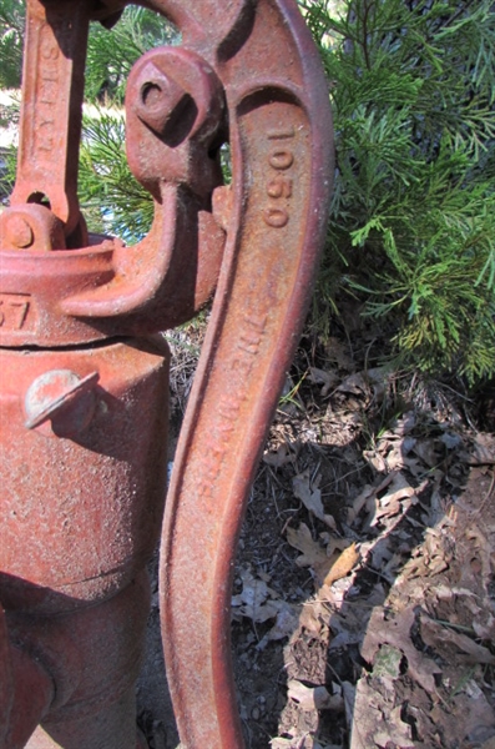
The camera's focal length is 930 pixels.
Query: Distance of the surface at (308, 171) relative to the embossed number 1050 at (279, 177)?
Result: 1.5 cm.
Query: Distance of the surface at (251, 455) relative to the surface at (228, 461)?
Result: 1.5 cm.
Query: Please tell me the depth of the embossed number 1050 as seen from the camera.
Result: 47.0 cm.
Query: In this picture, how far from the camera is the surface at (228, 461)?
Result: 50.7 cm.
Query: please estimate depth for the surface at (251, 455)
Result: 49.9 cm.
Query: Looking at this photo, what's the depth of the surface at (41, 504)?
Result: 52.8 cm.
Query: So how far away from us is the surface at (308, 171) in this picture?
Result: 46.4 cm.
